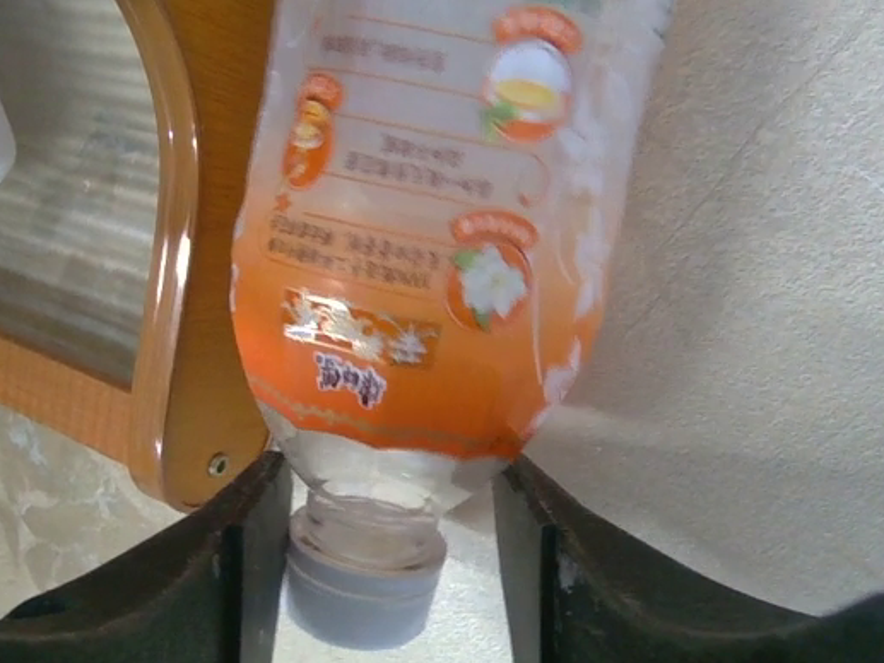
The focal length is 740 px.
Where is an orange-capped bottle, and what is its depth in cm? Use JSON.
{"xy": [459, 77], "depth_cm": 10.2}
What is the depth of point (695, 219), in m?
0.139
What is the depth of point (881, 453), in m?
0.130
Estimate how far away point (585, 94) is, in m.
0.105
